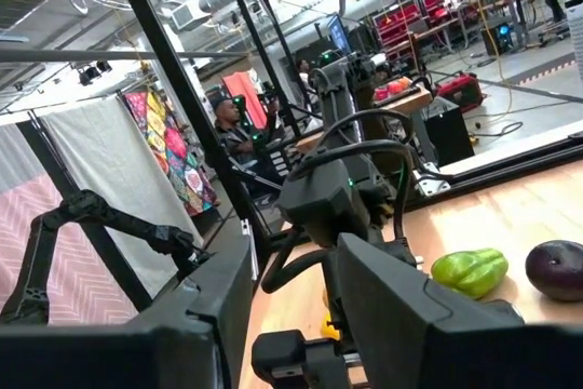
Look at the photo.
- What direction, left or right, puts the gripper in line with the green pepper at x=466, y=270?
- right
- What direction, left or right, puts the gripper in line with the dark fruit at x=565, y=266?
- right
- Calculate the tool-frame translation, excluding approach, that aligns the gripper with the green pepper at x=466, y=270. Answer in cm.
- Go 25.5 cm right and 19.3 cm down.
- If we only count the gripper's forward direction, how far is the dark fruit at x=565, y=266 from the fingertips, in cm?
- Estimated 23.6 cm.
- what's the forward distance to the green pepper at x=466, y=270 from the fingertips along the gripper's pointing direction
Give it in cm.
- 28.7 cm forward.
